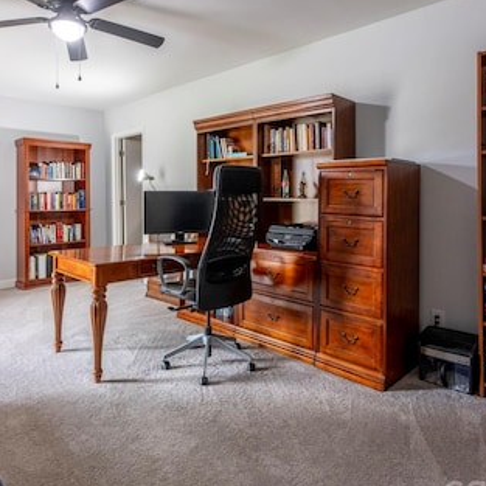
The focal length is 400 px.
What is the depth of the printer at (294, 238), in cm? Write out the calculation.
Endpoints: (265, 236), (316, 236)
Physical span ≈ 39.3 cm
Span in the image = 316 - 265 = 51 px
Depth = focal length × physical span / span in the image = 400 × 39.3 / 51 = 308.2 cm
